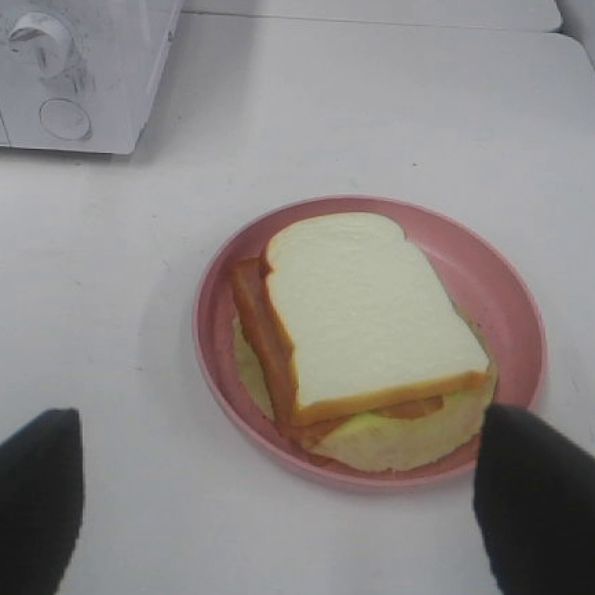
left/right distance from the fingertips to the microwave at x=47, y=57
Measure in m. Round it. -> 0.14 m to the left
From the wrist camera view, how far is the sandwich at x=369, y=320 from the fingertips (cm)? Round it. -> 27 cm
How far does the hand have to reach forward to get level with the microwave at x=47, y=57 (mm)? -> 363 mm
